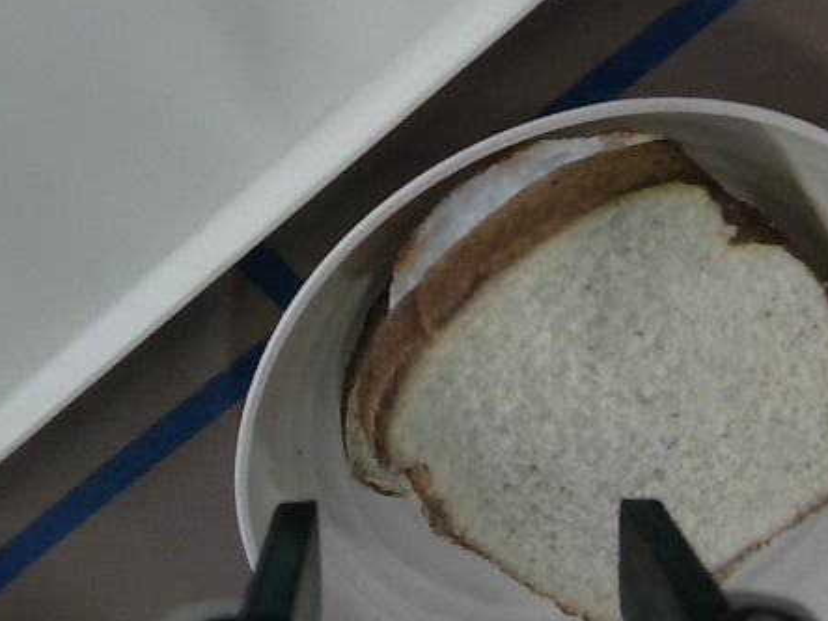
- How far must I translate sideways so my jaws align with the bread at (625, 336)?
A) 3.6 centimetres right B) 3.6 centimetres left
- A
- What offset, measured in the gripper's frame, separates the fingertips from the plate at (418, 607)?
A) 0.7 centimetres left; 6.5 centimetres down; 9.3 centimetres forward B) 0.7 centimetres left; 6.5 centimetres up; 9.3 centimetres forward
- A
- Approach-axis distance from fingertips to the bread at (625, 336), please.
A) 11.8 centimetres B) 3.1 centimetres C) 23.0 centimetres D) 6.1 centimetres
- B
